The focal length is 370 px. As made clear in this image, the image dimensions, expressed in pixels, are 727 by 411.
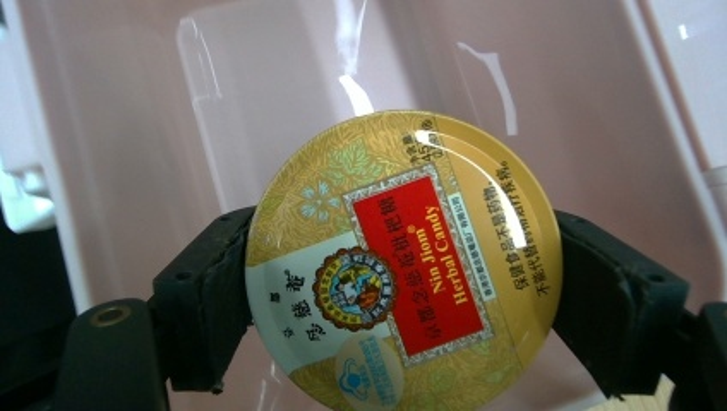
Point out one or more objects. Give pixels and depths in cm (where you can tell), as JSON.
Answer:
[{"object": "box", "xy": [129, 154]}, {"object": "round candy tin", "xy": [403, 261], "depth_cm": 7.9}]

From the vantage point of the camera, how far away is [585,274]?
0.076 m

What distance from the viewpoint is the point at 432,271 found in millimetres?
79

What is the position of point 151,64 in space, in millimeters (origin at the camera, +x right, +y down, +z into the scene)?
(-115, -77, 201)

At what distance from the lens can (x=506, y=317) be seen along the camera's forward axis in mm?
79

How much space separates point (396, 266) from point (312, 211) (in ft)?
0.069

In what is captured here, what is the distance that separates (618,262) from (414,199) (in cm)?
4.0

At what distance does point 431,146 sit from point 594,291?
0.143 feet

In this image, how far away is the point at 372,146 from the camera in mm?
78

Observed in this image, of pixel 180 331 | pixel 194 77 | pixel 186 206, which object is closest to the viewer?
pixel 180 331

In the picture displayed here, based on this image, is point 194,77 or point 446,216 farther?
point 194,77

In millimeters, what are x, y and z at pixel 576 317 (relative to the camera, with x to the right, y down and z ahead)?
(46, 24, 79)

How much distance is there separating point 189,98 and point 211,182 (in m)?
0.051

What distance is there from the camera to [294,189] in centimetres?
7.8

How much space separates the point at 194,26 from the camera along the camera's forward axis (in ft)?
0.717

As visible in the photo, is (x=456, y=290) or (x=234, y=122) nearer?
(x=456, y=290)

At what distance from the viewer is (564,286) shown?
0.083 m

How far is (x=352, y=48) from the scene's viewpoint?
226mm
